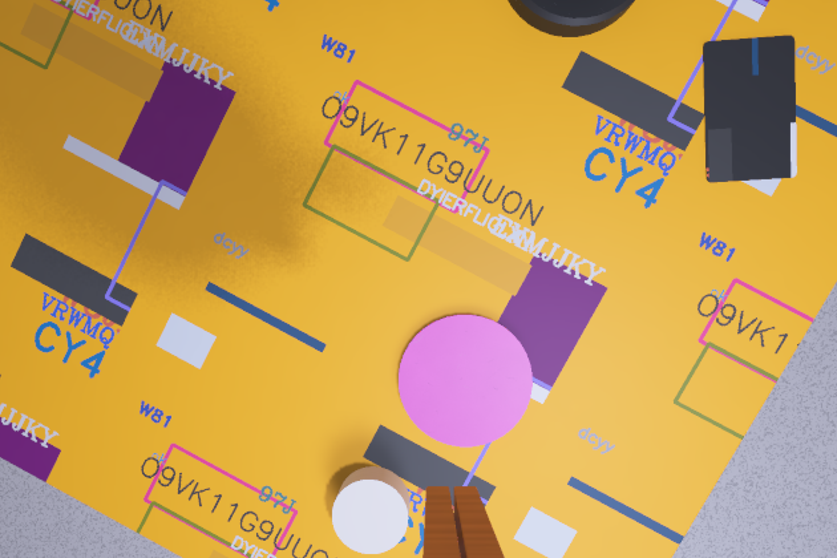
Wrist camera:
[INFO] lateral gap from the gripper to the cap located at [371, 510] (millimeters; count right as positive): -34
[INFO] left or right from the fingertips to the coaster located at [465, 380]: right
[INFO] sideways move to the card (millimeters; count right as positive): +199
